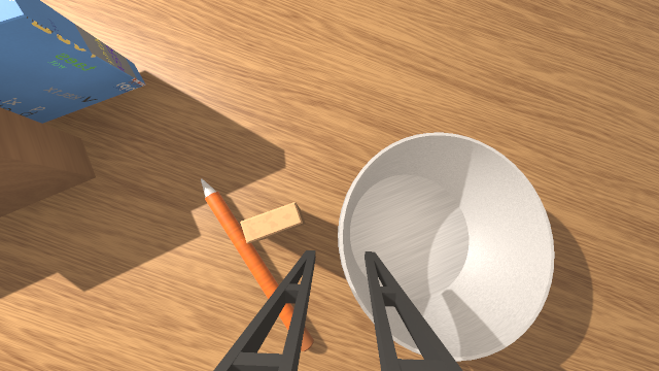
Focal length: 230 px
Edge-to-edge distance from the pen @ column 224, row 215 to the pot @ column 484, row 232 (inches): 1.8 inches
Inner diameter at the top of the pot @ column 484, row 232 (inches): 4.4 inches
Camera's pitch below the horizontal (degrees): 79 degrees
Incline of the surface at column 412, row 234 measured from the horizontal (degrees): 0 degrees
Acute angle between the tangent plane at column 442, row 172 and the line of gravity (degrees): 21 degrees
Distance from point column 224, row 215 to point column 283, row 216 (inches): 2.4 inches
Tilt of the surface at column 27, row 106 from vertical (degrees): 17 degrees
